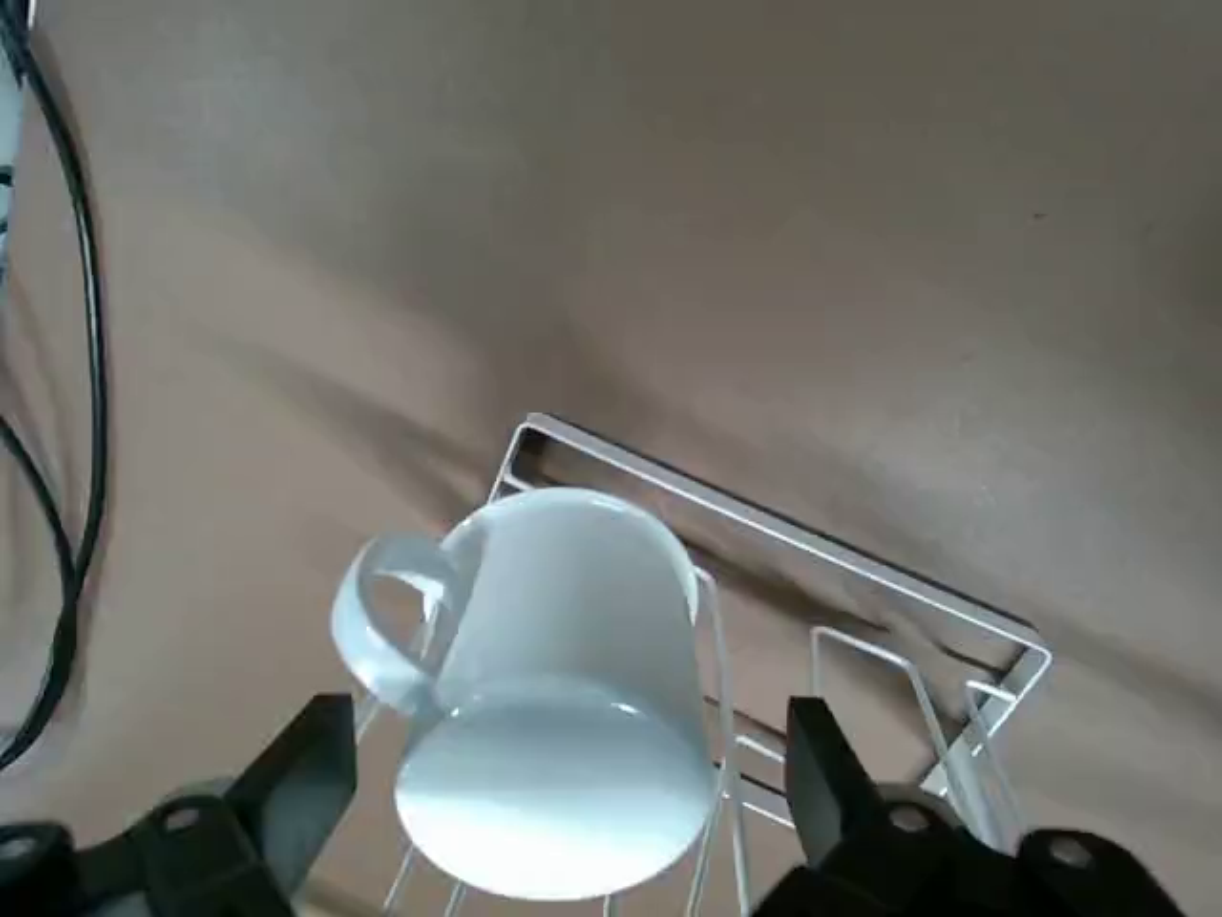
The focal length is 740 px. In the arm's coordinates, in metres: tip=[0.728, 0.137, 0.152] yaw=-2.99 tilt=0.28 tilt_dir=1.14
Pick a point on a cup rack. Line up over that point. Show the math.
Cup rack: at (884, 572)
Spot straight below the gripper: (575, 709)
Gap right in the picture: about 0.092 m
Gap up in the picture: about -0.042 m (as if seen from straight overhead; perspective puts the point's pixel above the landing spot)
Picture right, in the arm's axes = (cos(yaw), sin(yaw)) = (cos(-2.99), sin(-2.99)) = (-0.989, -0.151)
Picture up, in the arm's axes = (-sin(yaw), cos(yaw)) = (0.151, -0.989)
Move = gap right * picture right + gap up * picture up = 0.092 * (-0.989, -0.151) + (-0.042) * (0.151, -0.989) = (-0.097, 0.028) m
Goal = tip + move = (0.728, 0.137) + (-0.097, 0.028) = (0.631, 0.165) m
Length of the move = sqrt((-0.097)^2 + 0.028^2) = 0.101 m
Lined up before moving (within 0.02 m)? 0.101 >= 0.02, so no
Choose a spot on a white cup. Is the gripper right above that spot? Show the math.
White cup: at (552, 707)
Spot straight below the gripper: (575, 709)
Gap right in the picture: about -0.003 m
Gap up in the picture: about 0.007 m
Picture right, in the arm's axes = (cos(yaw), sin(yaw)) = (cos(-2.99), sin(-2.99)) = (-0.989, -0.151)
Picture up, in the arm's axes = (-sin(yaw), cos(yaw)) = (0.151, -0.989)
Move = gap right * picture right + gap up * picture up = -0.003 * (-0.989, -0.151) + 0.007 * (0.151, -0.989) = (0.004, -0.006) m
Goal = tip + move = (0.728, 0.137) + (0.004, -0.006) = (0.732, 0.131) m
Length of the move = sqrt(0.004^2 + (-0.006)^2) = 0.007 m
Lined up (within 0.02 m)? 0.007 < 0.02, so yes
